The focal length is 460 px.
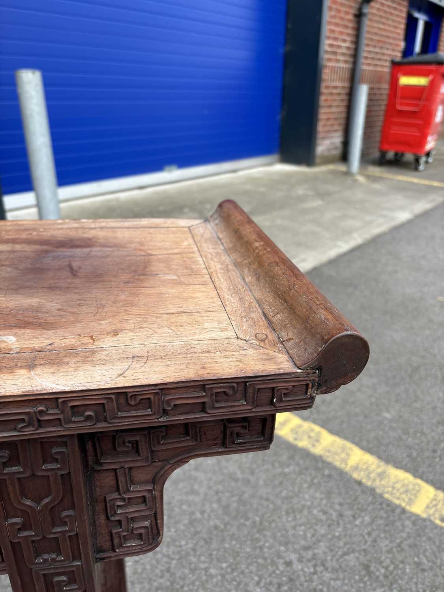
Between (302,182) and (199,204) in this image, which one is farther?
(302,182)

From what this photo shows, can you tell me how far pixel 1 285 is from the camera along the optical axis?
99 centimetres

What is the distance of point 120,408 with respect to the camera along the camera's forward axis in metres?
0.70

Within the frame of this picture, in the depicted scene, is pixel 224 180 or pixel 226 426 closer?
pixel 226 426

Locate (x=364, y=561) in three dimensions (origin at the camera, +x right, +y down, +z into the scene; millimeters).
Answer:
(493, 920, 1597)

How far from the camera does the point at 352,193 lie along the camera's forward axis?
627cm

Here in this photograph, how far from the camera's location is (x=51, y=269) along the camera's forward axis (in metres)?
1.08

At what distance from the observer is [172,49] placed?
18.6 ft

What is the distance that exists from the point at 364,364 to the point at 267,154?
24.7 feet

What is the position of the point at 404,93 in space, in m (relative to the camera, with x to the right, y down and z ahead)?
(2.82, -3.13, 7.12)

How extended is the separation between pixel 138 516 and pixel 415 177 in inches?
305

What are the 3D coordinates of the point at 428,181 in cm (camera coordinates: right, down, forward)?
(322, -179, 720)

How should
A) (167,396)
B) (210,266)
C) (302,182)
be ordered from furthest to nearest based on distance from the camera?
1. (302,182)
2. (210,266)
3. (167,396)

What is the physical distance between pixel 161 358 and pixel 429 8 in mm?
12362

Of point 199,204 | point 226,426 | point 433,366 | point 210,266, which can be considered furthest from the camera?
point 199,204

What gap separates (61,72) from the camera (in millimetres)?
4723

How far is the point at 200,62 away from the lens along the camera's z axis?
19.9 feet

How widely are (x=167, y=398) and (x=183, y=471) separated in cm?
143

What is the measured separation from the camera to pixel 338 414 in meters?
2.30

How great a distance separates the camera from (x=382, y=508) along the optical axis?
180 centimetres

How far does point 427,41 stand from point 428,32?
21 cm

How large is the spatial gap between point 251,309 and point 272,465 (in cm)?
129

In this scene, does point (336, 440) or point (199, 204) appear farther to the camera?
point (199, 204)
